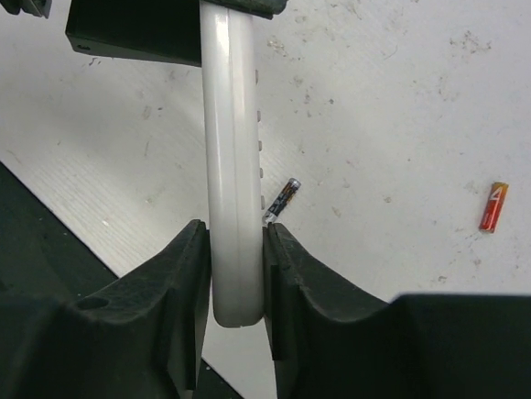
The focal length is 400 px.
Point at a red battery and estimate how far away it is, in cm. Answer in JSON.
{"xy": [498, 192], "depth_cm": 32.7}
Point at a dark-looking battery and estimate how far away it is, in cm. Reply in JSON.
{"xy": [290, 188], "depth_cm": 31.9}
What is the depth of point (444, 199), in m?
0.332
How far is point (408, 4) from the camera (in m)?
0.349
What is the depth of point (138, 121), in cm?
32.5
